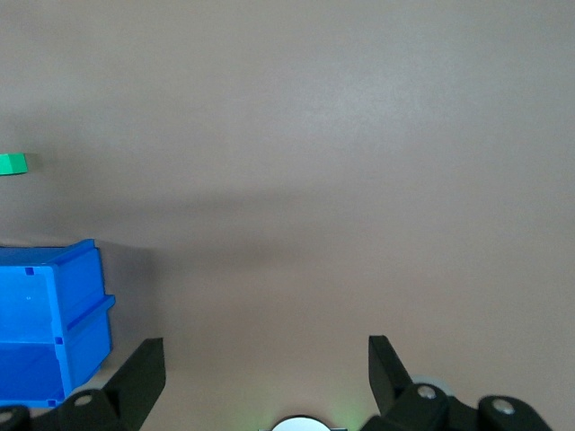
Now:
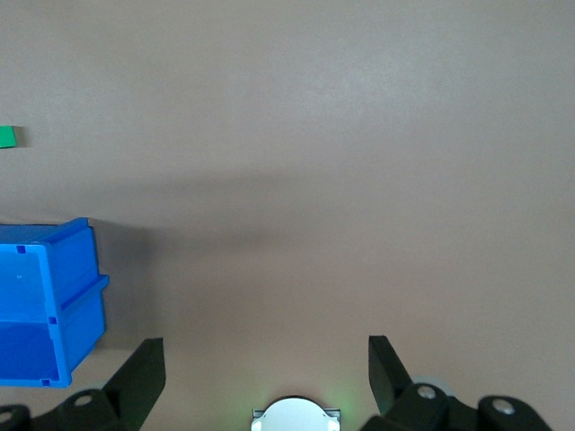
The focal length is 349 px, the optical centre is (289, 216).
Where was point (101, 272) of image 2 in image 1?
[107, 292]
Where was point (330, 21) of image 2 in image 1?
[323, 44]
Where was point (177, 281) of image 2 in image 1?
[181, 300]
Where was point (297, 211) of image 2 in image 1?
[298, 228]
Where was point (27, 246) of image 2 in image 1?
[35, 268]
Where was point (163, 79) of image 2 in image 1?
[166, 104]
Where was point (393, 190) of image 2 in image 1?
[392, 205]
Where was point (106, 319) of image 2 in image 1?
[112, 339]
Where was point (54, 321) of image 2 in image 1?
[60, 342]
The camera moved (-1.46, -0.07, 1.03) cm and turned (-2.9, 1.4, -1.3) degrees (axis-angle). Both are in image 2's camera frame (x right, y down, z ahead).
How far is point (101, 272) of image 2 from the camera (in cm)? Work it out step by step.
In image 1: (107, 292)
Lens distortion: small
Without the rotation = (107, 292) rotated by (2.9, -1.4, 1.3) degrees = (96, 270)
Shift in x = 96 − 101 = -5 px, too small to triangulate
Estimated depth ≈ 67.6 cm
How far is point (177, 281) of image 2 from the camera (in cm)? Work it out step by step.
In image 1: (181, 300)
Lens distortion: small
Without the rotation = (181, 300) rotated by (2.9, -1.4, 1.3) degrees = (171, 280)
Shift in x = 171 − 177 = -6 px, too small to triangulate
Estimated depth ≈ 67.4 cm
